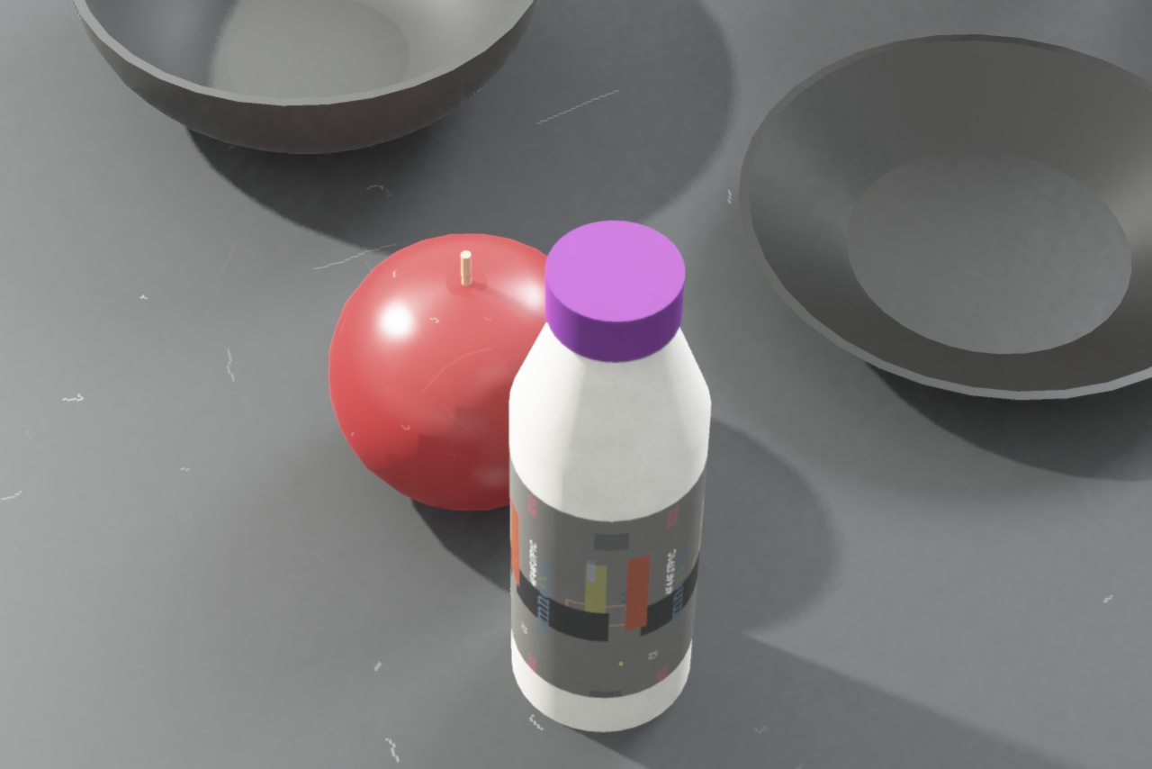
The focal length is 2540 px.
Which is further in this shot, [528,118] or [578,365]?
[528,118]

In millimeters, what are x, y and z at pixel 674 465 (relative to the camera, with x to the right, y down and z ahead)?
(22, 18, 565)

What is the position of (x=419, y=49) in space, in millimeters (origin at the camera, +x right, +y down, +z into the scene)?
(-49, -105, 798)

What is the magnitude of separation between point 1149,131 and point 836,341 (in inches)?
5.35

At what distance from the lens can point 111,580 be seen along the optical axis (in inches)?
26.19

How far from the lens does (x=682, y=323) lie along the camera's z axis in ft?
2.39

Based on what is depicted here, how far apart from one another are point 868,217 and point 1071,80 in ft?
0.26

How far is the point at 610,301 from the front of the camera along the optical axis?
53.8cm

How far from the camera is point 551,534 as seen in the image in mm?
583

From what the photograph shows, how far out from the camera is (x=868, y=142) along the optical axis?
0.77m

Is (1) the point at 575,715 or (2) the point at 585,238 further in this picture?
(1) the point at 575,715

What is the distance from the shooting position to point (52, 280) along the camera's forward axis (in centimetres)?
73.6

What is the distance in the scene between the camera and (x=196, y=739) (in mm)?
633

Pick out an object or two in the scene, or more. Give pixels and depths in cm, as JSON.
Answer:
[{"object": "plate", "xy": [964, 213], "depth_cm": 75.4}]

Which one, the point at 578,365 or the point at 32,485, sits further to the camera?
the point at 32,485

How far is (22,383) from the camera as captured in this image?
71.0 cm

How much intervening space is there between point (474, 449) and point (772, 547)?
9.0 centimetres

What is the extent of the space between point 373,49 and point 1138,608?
0.30 m
